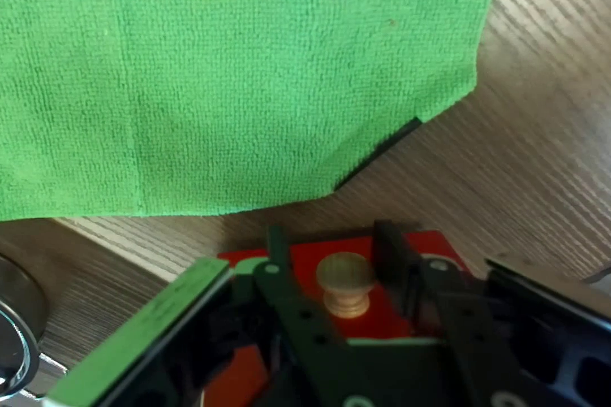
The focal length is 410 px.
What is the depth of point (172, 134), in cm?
19.2
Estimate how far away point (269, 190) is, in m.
0.21
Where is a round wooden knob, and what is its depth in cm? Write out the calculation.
Position in the image: (345, 276)
Edges: (340, 252), (352, 318)
Apparent span = √((352 - 340)² + (318 - 252)²) = 67 px
Real span ≈ 2.9 cm
Distance = focal length × real span / apparent span = 410 × 2.9 / 67 = 17.7 cm
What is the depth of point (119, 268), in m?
0.23
